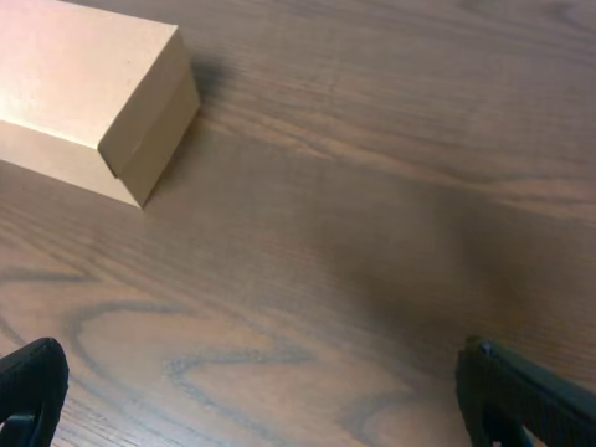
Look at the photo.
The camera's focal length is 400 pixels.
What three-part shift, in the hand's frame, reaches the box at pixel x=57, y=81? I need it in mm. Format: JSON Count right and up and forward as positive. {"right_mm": -157, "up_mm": 41, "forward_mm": 256}
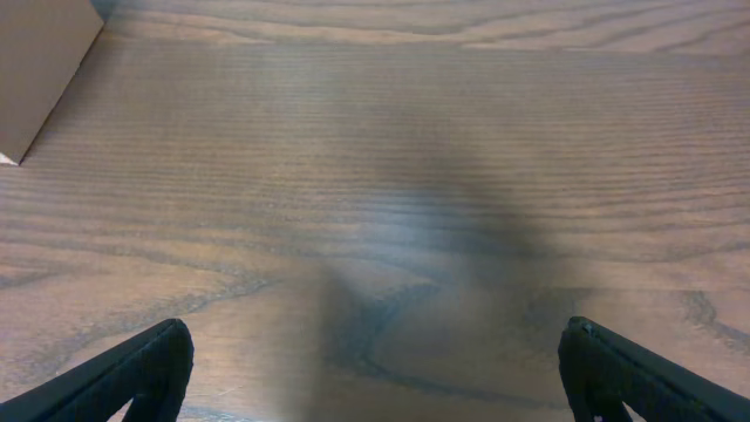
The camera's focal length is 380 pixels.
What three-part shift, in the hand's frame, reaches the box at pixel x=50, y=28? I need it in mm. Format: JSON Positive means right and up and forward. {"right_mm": -212, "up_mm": 76, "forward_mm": 202}
